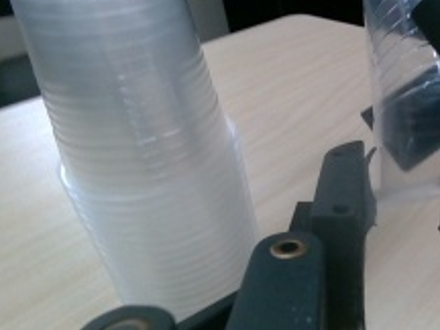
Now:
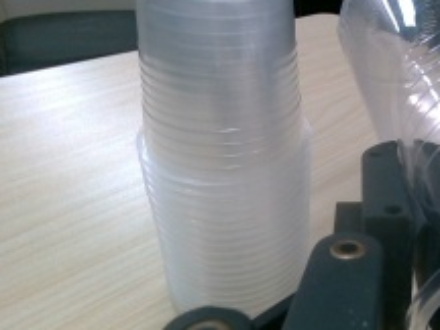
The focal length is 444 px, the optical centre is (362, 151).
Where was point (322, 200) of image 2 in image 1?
[287, 200]
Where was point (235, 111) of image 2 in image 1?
[145, 122]
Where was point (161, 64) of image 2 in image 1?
[60, 87]
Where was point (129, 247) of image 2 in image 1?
[95, 270]
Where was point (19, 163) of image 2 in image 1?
out of view
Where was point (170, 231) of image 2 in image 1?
[111, 249]
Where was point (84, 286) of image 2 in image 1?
[50, 313]
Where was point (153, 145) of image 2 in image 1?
[74, 166]
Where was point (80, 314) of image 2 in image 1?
out of view
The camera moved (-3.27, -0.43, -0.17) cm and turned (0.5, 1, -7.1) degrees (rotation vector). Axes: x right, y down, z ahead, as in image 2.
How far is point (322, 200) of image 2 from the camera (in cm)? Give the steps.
Match in image 1: (287, 200)
Lens distortion: small
Without the rotation = (287, 200) rotated by (-0.5, -1, 7.1) degrees = (273, 194)
Disparity in x = 273 - 322 = -49 px
Pixels from centre = 273 - 362 = -89 px
Depth = (focal length * move right - pixels from centre * move ahead) / disparity = (444 * (-3.27) - (-89) * (-0.17)) / (-49) = (-1451.88 - 15.13) / (-49) = -1467.01 / (-49) = 29.9 cm
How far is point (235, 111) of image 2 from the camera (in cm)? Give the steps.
Match in image 1: (145, 122)
Lens distortion: small
Without the rotation = (145, 122) rotated by (-0.5, -1, 7.1) degrees = (141, 98)
Disparity in x = 141 - 235 = -94 px
Pixels from centre = 141 - 362 = -221 px
Depth = (focal length * move right - pixels from centre * move ahead) / disparity = (444 * (-3.27) - (-221) * (-0.17)) / (-94) = (-1451.88 - 37.57) / (-94) = -1489.45 / (-94) = 15.8 cm
